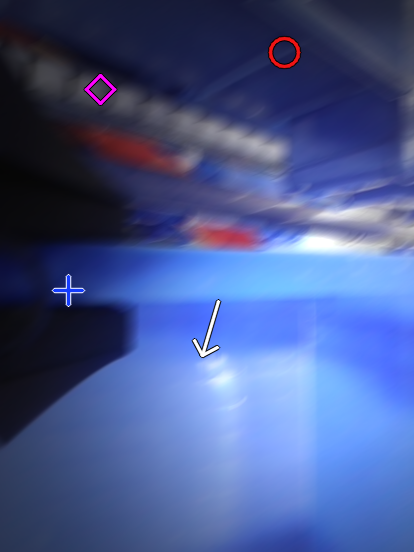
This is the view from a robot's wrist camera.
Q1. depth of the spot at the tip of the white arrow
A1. roughly 30.1 cm

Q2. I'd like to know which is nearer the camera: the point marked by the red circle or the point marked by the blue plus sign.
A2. the point marked by the blue plus sign

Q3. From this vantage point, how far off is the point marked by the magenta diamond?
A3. roughly 39.2 cm

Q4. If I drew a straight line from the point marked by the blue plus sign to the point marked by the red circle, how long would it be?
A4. roughly 32.0 cm

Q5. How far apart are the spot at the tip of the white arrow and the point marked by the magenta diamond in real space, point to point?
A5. roughly 26.2 cm

